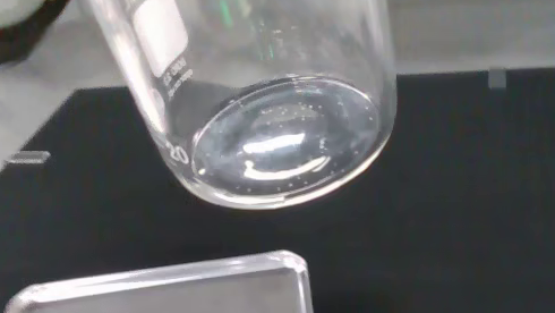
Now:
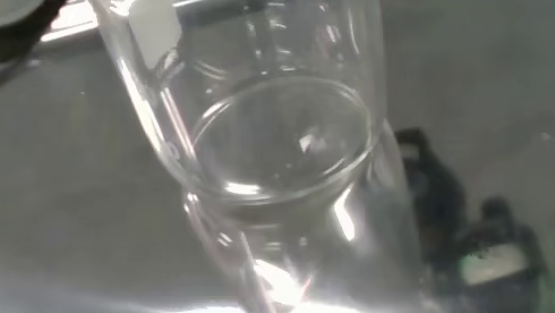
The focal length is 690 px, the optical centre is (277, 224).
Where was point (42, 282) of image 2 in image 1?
out of view
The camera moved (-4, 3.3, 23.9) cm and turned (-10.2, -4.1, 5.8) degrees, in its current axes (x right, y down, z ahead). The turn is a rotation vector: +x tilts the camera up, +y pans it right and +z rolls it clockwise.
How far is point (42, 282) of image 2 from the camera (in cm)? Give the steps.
Match in image 1: out of view, so can't triangulate
Depth ≈ 14.5 cm
